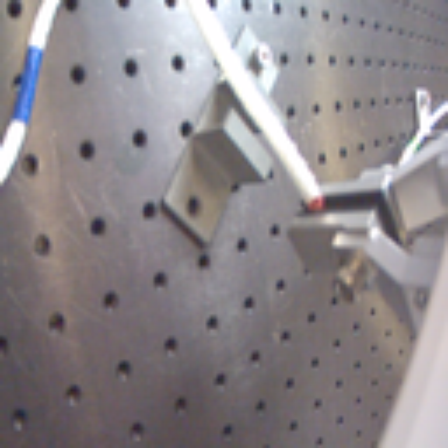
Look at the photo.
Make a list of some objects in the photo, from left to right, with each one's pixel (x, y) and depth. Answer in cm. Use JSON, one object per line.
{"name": "white rod", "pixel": [15, 134], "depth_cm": 12.0}
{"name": "metal angle bracket", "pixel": [225, 152], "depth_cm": 16.3}
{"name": "white rod", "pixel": [432, 124], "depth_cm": 33.6}

